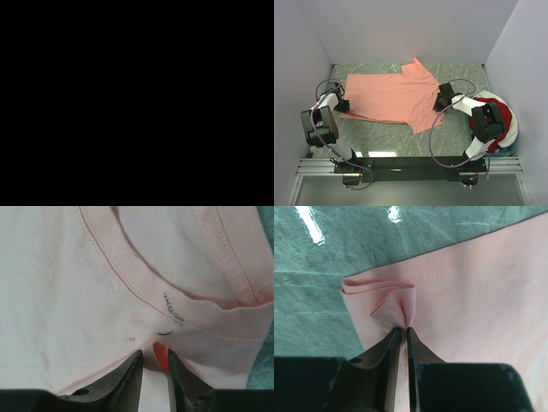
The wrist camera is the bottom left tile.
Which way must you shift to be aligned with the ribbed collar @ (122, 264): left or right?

The answer is left.

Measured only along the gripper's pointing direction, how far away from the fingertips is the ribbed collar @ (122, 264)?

Around 0.045 metres forward.

